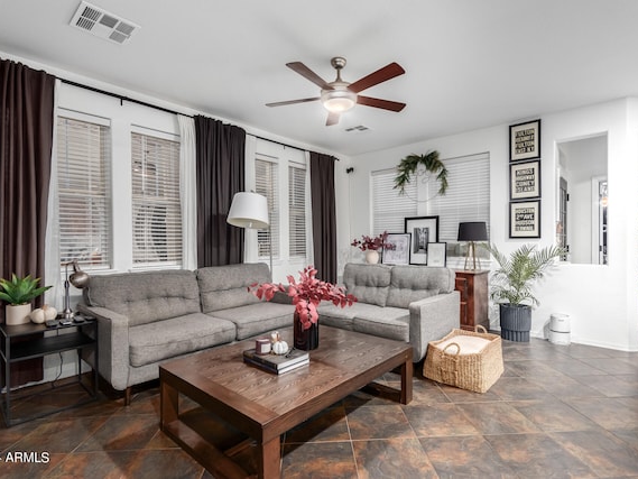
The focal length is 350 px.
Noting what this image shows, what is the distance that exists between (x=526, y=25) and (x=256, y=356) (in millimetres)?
2837

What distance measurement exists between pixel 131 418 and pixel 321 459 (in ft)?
4.41

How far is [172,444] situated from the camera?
2053 millimetres

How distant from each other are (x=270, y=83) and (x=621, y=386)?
12.8 feet

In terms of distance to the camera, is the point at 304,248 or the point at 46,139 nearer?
the point at 46,139

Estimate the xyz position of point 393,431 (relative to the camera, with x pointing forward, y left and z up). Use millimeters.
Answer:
(2143, -459, -1184)

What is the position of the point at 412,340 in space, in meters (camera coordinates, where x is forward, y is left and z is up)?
(2.92, -0.79, -0.85)

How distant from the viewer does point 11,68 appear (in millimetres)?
2757

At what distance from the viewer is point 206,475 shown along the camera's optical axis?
179 cm

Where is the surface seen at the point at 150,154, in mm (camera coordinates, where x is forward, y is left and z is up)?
(3690, 1746, 887)

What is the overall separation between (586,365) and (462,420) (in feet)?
5.90

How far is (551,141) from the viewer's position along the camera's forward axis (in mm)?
3991

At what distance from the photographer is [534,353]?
349cm

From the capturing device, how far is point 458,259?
4.77 m

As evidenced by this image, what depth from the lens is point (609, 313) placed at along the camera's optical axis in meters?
3.65

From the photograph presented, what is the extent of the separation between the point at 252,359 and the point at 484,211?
375 cm

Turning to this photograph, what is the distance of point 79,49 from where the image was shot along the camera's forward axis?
2755 mm

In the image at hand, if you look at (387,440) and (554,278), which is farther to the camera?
(554,278)

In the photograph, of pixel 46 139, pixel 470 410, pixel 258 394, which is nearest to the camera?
pixel 258 394

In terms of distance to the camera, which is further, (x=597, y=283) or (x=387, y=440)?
(x=597, y=283)

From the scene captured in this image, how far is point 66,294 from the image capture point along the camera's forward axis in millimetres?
2740

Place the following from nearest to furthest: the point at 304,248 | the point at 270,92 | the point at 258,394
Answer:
the point at 258,394 → the point at 270,92 → the point at 304,248

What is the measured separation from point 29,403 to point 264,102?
3.27m
